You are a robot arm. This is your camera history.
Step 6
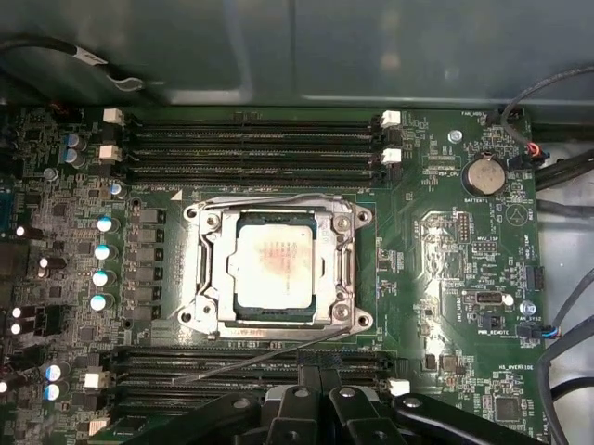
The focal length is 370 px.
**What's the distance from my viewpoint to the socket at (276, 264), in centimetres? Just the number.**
19.3

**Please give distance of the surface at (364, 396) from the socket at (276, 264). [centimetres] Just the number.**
9.5

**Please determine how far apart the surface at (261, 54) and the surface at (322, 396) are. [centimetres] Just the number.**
14.3

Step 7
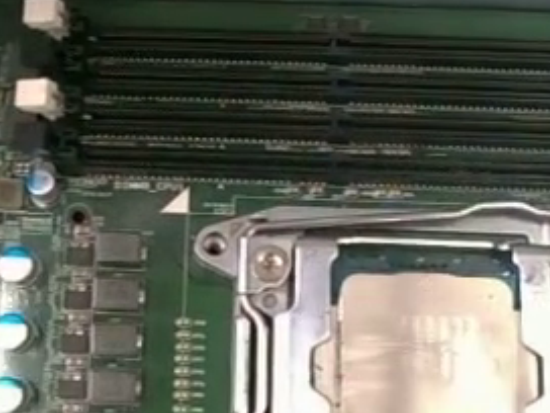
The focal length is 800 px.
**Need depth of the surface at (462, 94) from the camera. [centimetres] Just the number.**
20.1

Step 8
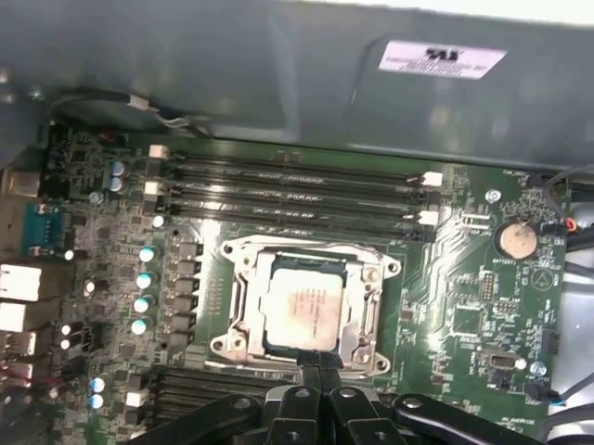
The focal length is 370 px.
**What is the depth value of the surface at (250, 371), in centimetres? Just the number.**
21.2

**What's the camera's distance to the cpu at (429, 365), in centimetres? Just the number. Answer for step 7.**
17.9

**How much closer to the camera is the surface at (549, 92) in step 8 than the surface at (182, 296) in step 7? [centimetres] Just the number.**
7.3

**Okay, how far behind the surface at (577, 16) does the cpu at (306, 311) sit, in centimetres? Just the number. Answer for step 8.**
14.3

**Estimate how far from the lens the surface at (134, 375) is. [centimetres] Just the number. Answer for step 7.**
17.3

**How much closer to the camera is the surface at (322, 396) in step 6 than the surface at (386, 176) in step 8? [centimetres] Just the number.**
9.2

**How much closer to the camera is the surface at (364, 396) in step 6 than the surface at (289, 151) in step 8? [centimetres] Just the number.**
10.5

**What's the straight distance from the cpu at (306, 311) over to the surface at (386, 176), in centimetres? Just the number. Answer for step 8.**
8.8

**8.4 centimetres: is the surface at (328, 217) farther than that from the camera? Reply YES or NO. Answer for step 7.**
YES

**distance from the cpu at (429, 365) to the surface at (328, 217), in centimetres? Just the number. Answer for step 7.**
4.0

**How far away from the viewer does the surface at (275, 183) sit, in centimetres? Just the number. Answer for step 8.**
21.2

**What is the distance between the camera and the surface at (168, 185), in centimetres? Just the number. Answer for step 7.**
19.2

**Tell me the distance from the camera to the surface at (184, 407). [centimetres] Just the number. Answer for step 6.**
18.9

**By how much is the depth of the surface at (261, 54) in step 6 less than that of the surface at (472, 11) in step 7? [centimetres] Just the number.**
4.5

